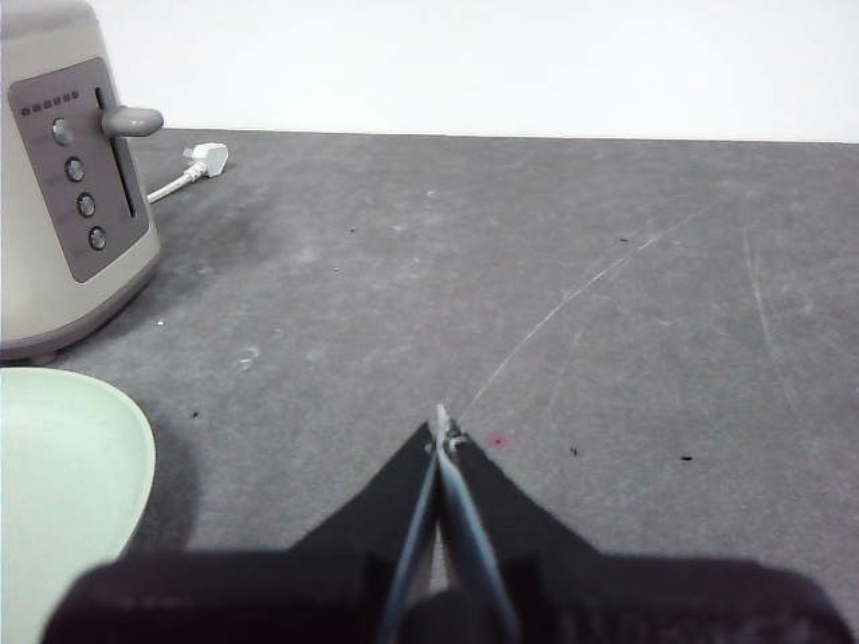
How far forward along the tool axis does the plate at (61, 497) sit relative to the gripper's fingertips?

103mm

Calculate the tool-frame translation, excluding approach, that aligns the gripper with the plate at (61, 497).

164mm to the left; 95mm down

